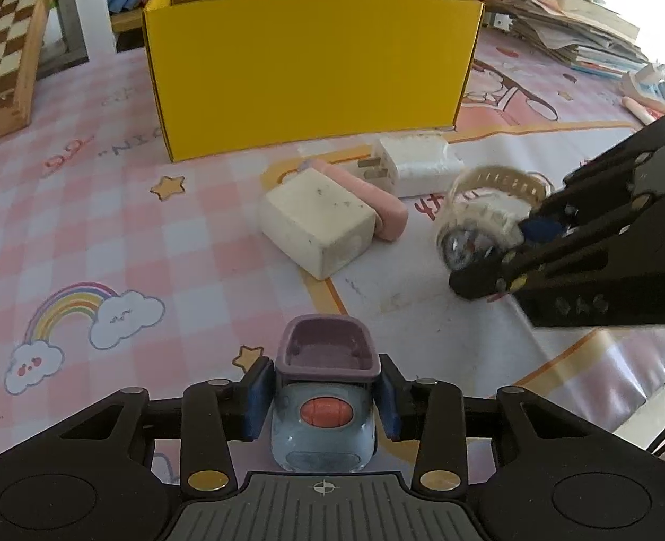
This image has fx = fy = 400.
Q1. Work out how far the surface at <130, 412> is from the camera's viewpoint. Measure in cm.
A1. 7.9 cm, roughly.

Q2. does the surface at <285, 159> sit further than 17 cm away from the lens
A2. Yes.

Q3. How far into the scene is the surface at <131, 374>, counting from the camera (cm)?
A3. Looks like 17.1 cm.

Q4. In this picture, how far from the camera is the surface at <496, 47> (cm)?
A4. 51.3 cm.

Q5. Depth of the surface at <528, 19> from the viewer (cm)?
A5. About 51.1 cm from the camera.

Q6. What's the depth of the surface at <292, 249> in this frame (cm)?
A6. Somewhere near 21.0 cm.

